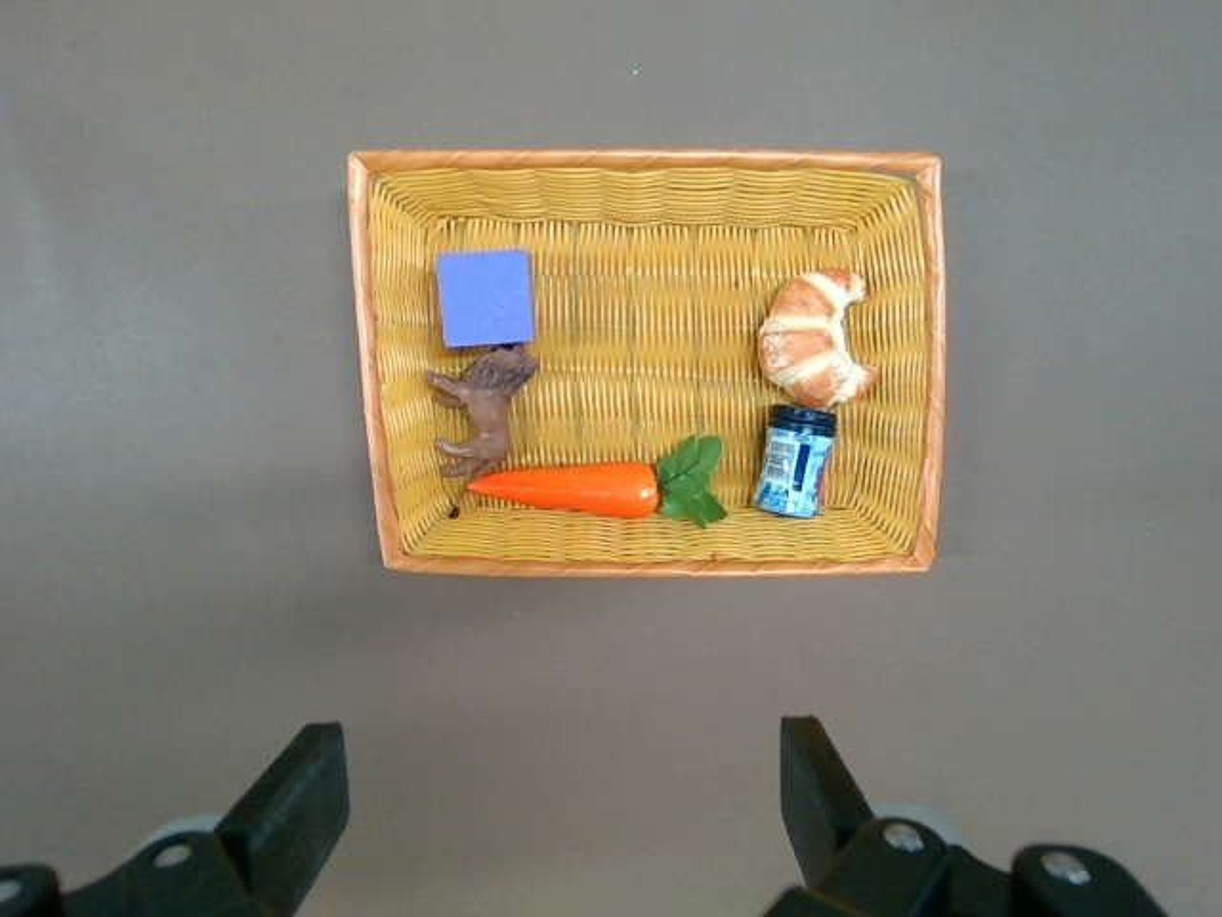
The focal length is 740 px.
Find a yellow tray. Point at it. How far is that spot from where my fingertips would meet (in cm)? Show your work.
Where the fingertips would meet: at (566, 730), depth ≈ 16.4 cm
Yellow tray: at (648, 167), depth ≈ 48.4 cm
Ahead = object depth − fingertip depth = 48.4 − 16.4 = 32.0 cm
Right of the fingertips ≈ 3.2 cm
Down from the fingertips ≈ -25.3 cm
Distance = √(ahead² + right² + down²) = √(32.0² + 3.2² + (-25.3)²) = 40.9 cm
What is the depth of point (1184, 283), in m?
0.557
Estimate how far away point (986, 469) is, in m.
0.576
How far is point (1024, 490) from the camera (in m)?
0.578
